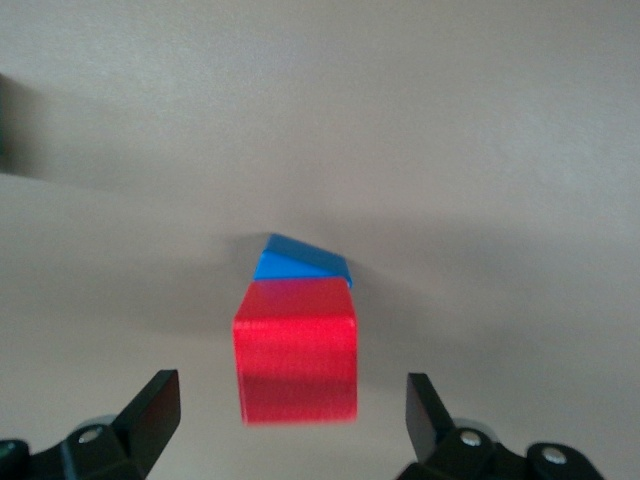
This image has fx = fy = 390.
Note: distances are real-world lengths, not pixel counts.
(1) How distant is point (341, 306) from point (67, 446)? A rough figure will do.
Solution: approx 4 in
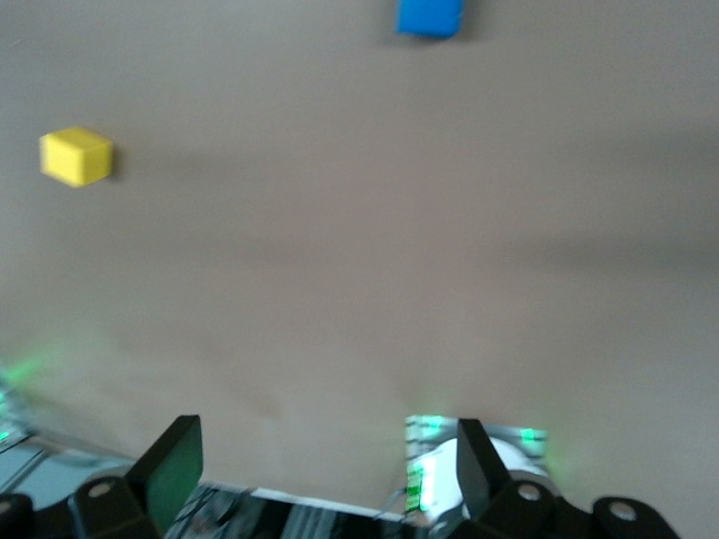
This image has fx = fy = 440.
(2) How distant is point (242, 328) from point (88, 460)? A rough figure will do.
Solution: approx 24 in
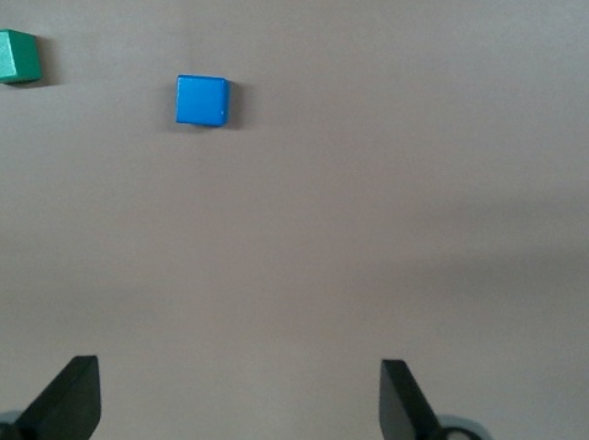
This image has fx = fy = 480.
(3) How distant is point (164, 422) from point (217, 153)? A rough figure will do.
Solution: approx 14 in
